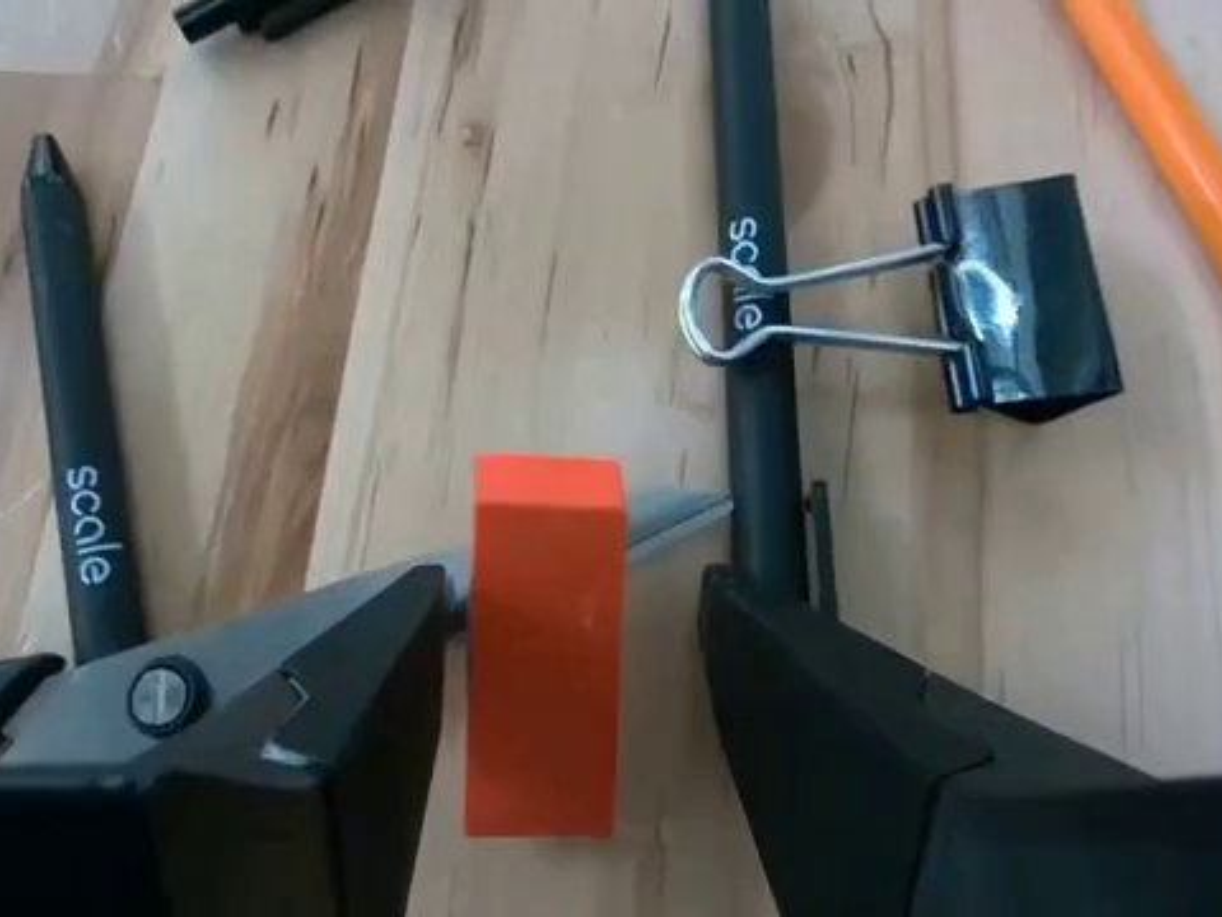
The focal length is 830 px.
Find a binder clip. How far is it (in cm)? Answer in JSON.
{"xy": [1022, 345], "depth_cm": 11.1}
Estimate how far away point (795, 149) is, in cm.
13.6
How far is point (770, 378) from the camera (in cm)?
11.8
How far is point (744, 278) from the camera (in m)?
0.120
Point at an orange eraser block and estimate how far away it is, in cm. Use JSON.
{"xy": [551, 505], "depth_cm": 9.7}
